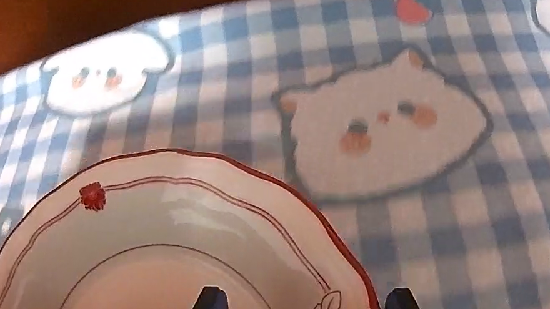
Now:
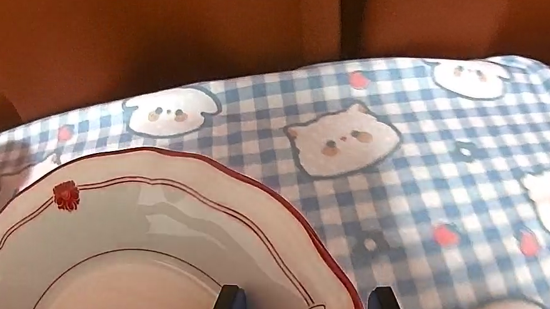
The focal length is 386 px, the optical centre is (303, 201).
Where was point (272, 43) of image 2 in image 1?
out of view
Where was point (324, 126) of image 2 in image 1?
[348, 92]
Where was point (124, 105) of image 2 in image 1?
[43, 67]
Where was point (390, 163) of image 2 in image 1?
[473, 173]
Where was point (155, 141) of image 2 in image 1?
[71, 123]
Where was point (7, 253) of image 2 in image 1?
moved
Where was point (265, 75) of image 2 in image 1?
[248, 2]
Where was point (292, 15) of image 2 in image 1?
out of view
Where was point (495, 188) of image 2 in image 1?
out of view
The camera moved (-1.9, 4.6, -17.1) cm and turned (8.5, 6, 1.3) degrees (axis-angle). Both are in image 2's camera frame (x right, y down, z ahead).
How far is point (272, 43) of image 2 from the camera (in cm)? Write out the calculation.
In image 1: out of view, so can't triangulate
Estimated depth ≈ 38.2 cm
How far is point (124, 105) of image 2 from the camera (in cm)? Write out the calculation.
In image 1: (43, 67)
Lens distortion: too large to triangulate
Estimated depth ≈ 39.0 cm
